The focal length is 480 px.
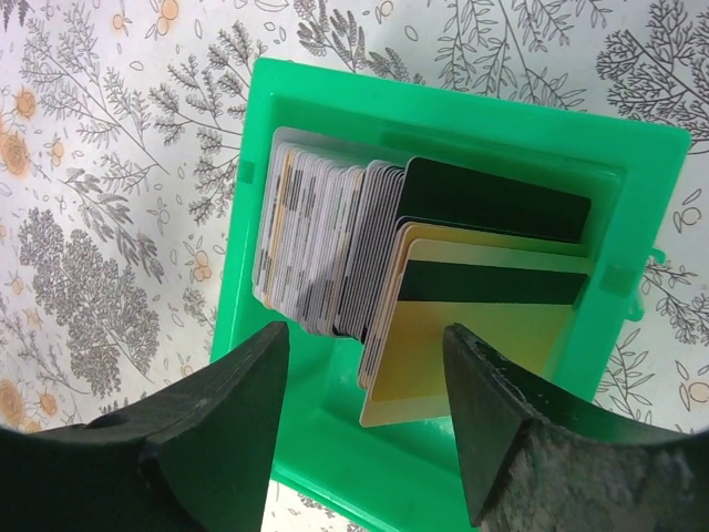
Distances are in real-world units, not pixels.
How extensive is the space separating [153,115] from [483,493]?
267mm

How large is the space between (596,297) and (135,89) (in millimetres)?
276

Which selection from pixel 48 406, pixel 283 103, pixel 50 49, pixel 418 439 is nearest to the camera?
pixel 283 103

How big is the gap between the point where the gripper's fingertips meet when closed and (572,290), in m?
0.07

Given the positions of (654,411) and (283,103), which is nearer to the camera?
(283,103)

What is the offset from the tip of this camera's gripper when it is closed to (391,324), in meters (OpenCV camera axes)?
(0.007, -0.003, -0.013)

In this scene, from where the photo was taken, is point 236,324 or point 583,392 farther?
point 236,324

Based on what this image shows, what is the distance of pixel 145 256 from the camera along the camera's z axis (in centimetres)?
29.8

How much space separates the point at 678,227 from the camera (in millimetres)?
166

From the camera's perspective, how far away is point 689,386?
17.1cm

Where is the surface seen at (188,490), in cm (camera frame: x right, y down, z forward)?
(-2.4, 3.2, 6.9)

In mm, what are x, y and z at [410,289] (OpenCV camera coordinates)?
(16, 7, 134)

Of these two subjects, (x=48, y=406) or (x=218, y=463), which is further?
(x=48, y=406)

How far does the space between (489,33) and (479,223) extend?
9.2 cm

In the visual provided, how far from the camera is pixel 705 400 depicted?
0.554 feet

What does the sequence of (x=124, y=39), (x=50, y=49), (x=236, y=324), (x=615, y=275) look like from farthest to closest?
(x=50, y=49)
(x=124, y=39)
(x=236, y=324)
(x=615, y=275)

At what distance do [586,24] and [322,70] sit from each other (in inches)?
4.13

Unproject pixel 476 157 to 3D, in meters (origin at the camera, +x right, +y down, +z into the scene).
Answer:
(0.035, -0.031, 0.138)

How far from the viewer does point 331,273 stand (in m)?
0.15

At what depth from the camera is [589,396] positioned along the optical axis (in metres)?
0.12

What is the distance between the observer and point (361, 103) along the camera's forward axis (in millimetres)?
132

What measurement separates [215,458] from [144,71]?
10.33 inches

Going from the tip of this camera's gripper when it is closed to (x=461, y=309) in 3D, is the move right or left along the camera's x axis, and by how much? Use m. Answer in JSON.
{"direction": "right", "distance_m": 0.029}

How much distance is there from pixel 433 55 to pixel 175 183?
16.2 cm

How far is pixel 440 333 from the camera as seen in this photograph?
5.66 inches

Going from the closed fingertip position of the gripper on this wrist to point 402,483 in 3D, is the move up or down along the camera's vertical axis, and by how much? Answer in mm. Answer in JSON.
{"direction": "down", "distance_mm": 76}

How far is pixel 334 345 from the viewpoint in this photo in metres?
0.24
